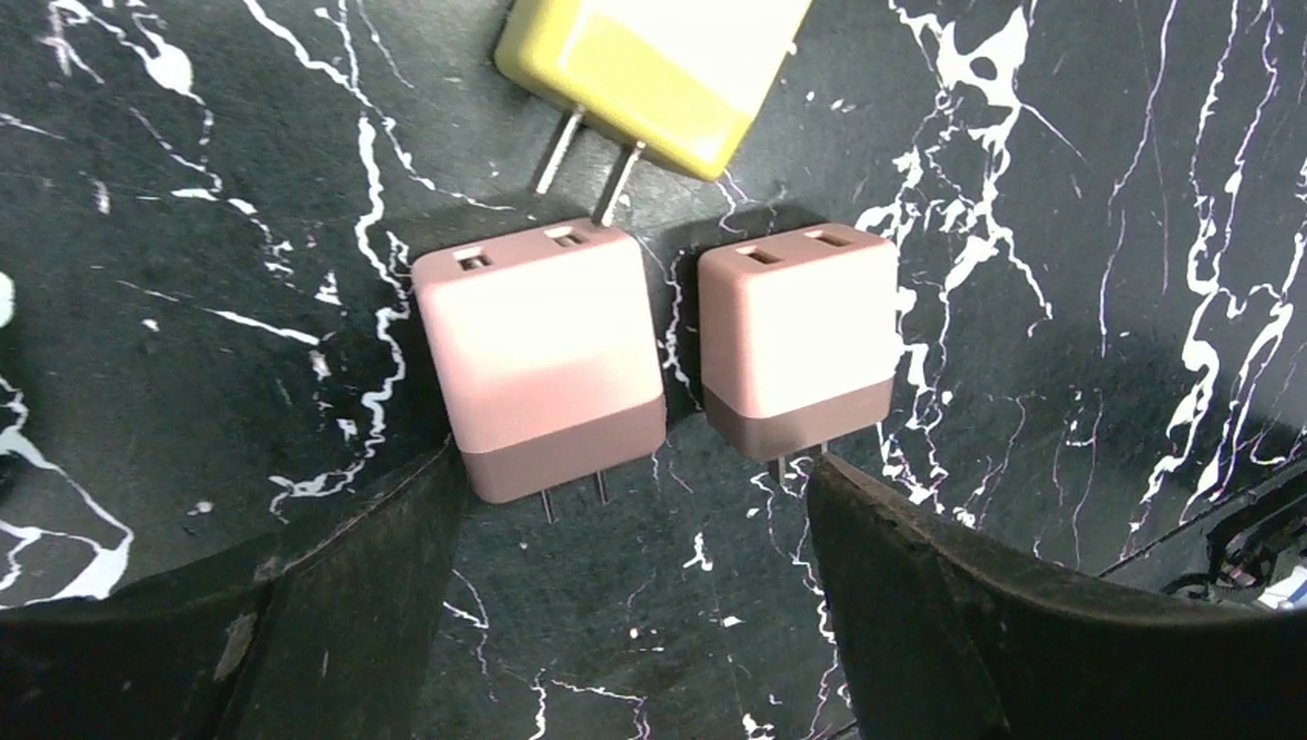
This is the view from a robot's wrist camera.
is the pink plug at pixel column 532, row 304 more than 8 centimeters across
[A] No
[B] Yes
A
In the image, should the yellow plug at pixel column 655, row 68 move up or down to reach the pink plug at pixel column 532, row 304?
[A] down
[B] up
A
